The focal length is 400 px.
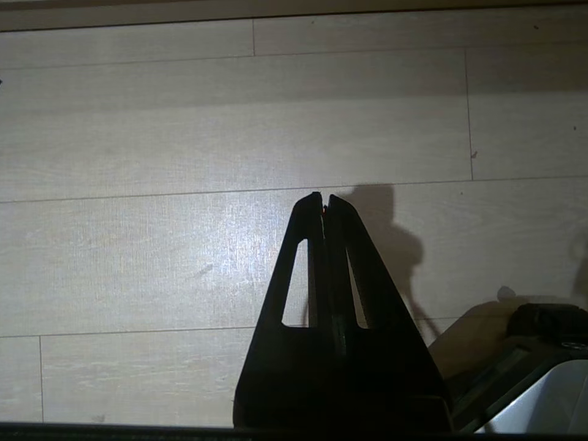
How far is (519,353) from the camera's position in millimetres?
370

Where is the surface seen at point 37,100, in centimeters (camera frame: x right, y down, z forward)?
(-37.6, -17.5, 57.5)

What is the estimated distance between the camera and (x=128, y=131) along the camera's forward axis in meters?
0.574

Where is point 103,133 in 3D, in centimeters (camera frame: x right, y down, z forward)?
(-27.7, -12.7, 57.4)

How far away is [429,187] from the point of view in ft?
1.885

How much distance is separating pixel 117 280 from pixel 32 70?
1.087 ft

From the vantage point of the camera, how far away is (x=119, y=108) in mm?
574

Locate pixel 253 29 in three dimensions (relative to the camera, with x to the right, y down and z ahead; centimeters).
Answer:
(-5.9, -27.6, 57.6)

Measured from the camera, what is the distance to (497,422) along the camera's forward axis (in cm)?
33.1

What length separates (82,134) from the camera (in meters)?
0.574

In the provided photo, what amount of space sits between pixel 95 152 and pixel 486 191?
0.567 m

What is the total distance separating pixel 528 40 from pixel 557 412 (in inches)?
19.77

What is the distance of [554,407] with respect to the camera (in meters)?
0.326

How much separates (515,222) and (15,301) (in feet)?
2.414

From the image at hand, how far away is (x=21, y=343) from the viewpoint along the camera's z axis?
0.571 meters

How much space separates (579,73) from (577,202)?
18.5 cm

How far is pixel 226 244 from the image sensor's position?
22.50 inches

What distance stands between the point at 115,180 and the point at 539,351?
0.553m
